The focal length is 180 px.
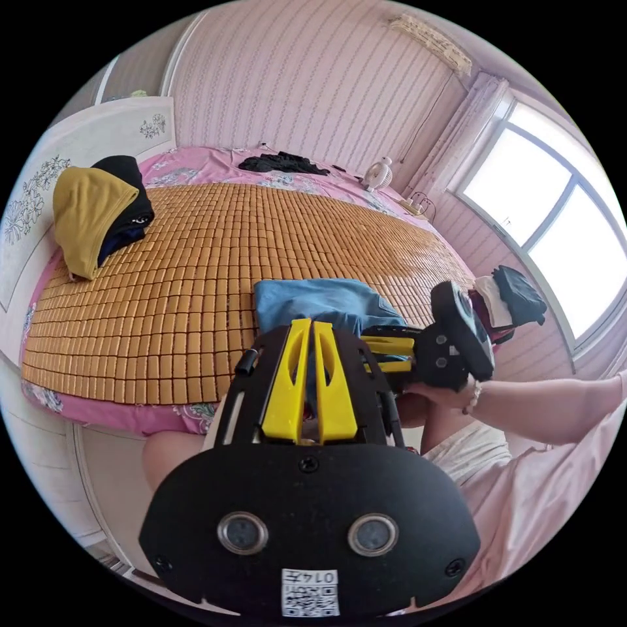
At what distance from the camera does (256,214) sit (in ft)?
2.272

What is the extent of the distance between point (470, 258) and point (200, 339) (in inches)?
105.08

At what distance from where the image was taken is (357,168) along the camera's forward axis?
6.642ft

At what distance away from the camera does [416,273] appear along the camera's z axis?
0.850 meters

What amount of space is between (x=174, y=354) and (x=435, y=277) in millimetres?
1186

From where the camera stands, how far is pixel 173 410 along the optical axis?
27.6cm

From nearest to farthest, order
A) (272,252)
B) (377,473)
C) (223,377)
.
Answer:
(377,473) → (223,377) → (272,252)

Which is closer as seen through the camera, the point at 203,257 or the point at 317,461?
the point at 317,461

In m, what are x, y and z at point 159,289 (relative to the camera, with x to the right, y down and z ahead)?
(-0.425, -0.080, 0.383)

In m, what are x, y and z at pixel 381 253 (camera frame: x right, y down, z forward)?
(0.314, -0.326, 0.843)

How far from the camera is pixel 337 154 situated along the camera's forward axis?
1.827m

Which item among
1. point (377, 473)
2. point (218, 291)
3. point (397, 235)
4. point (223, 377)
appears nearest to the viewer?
point (377, 473)

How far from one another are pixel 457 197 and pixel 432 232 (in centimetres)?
114.9

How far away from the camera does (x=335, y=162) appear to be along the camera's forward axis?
6.290 ft

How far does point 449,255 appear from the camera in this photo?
130.3 cm

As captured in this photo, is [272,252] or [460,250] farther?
[460,250]

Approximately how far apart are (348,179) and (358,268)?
1.497 m

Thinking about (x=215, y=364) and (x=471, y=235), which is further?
(x=471, y=235)

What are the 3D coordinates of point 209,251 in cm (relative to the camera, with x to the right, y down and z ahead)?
(-34.6, -21.5, 50.5)

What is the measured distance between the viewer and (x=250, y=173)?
976mm

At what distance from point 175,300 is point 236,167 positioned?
1.256 meters

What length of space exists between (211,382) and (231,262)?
35.1cm

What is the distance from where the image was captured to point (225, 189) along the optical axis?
0.764m
